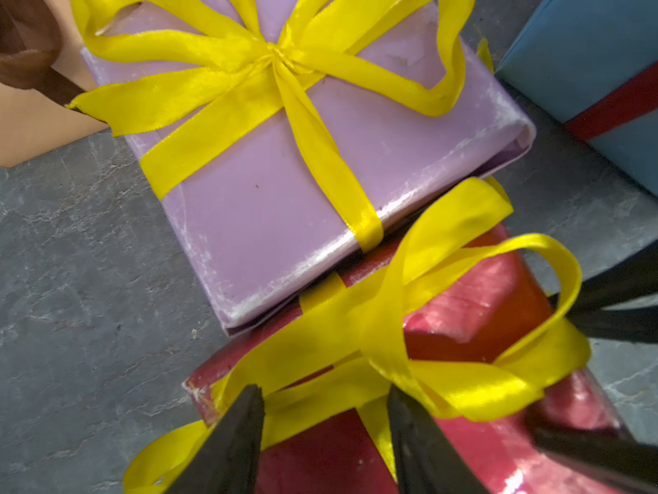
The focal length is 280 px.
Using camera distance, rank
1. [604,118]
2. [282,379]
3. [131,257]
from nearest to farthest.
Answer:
[282,379] < [604,118] < [131,257]

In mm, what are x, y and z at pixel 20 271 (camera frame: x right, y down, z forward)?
(-216, 16, 186)

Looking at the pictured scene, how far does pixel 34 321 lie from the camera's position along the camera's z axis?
0.602 feet

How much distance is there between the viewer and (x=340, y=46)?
0.339 feet

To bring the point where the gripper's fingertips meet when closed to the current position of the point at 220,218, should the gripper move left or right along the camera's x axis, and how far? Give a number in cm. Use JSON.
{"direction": "left", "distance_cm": 3.9}

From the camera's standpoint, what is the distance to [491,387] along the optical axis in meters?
0.087

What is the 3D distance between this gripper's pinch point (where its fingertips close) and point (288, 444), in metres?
0.021

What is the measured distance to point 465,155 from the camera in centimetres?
10.2

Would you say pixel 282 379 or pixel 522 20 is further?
pixel 522 20

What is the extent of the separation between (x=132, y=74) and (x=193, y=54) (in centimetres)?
3.0

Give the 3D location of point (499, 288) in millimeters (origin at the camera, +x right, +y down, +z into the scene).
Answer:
(60, 14, 100)

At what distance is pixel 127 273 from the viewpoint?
0.603ft

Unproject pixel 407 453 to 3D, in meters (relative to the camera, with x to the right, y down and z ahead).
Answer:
(0.021, 0.053, 0.078)

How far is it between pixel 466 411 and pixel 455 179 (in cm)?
7.3

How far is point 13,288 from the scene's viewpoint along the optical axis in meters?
0.185

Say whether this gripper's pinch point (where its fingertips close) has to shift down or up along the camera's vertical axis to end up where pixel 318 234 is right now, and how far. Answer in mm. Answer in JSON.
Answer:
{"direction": "up", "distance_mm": 54}

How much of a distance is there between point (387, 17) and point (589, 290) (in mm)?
119

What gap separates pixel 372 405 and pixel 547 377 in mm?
57

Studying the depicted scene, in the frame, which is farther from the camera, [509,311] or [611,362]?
[611,362]

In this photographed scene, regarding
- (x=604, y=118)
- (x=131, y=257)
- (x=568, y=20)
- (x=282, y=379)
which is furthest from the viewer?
(x=131, y=257)

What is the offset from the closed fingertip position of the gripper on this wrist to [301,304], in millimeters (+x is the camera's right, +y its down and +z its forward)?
(-7, -29, 9)

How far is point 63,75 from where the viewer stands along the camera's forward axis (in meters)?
0.139

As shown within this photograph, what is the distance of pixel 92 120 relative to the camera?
7.05 inches

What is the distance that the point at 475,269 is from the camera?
0.099 m

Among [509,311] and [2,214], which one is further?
[2,214]

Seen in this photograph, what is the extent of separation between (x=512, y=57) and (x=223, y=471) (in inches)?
9.05

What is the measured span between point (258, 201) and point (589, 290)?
126mm
